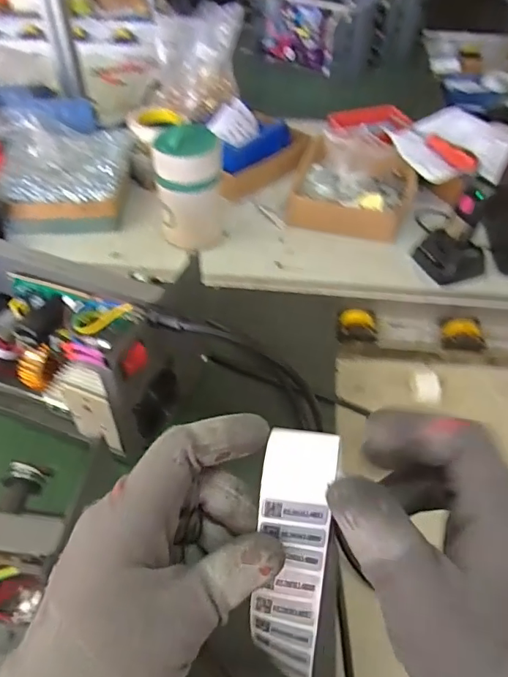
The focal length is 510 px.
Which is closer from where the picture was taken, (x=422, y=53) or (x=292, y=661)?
(x=292, y=661)

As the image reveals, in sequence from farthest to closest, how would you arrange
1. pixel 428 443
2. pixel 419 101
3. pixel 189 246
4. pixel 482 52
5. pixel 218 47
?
pixel 482 52, pixel 419 101, pixel 218 47, pixel 189 246, pixel 428 443

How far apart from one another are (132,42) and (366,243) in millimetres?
1316

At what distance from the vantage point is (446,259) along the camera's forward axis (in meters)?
0.734

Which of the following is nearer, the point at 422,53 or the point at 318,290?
the point at 318,290

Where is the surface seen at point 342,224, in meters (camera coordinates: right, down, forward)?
(0.141, -0.181, 0.803)

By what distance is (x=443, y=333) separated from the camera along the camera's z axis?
727 millimetres

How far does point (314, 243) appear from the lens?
2.616 ft

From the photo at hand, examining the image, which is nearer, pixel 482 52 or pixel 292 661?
pixel 292 661

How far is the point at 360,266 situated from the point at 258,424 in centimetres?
58.3

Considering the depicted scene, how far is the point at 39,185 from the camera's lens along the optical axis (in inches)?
30.70

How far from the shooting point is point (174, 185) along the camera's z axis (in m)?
0.713

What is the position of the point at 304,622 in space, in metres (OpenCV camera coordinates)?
(0.022, 0.123, 0.219)

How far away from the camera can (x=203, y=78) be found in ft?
3.049

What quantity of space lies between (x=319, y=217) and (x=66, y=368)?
1.601ft

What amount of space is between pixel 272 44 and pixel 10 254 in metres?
1.034

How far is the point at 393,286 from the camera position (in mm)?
725

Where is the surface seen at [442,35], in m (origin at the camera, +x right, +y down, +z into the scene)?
(0.568, -0.915, 1.528)

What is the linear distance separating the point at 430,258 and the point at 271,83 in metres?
0.832

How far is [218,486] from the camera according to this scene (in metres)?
0.220

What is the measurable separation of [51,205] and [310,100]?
0.791 meters

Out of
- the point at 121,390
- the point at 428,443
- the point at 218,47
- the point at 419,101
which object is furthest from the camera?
the point at 419,101

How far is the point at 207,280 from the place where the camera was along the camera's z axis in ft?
2.396
